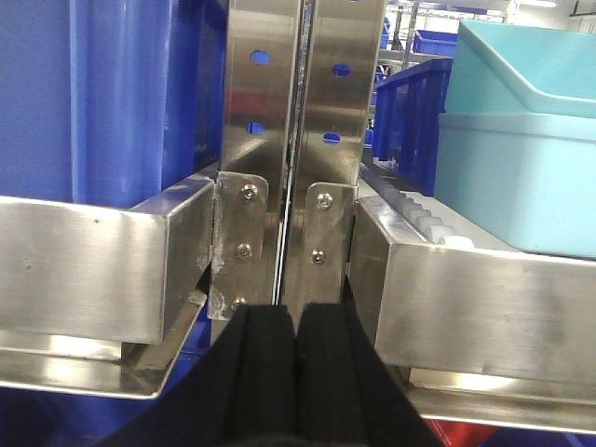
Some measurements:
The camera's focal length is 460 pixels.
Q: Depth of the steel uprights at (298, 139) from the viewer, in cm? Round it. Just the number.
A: 31
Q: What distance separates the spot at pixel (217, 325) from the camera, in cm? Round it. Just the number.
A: 39
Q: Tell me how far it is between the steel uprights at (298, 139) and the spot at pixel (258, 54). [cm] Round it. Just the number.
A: 6
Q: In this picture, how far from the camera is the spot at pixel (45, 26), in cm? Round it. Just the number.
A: 24
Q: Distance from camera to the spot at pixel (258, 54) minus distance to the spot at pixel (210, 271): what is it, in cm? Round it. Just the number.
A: -7
